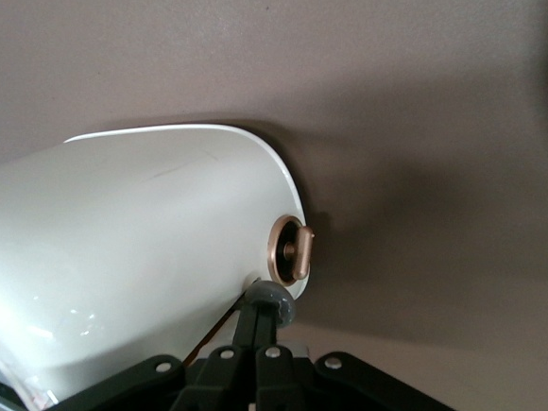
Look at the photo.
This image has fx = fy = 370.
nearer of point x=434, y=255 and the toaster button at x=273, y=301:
the toaster button at x=273, y=301
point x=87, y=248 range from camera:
4.9 inches
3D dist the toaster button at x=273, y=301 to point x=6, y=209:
4.3 inches
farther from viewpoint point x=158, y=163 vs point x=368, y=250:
point x=368, y=250
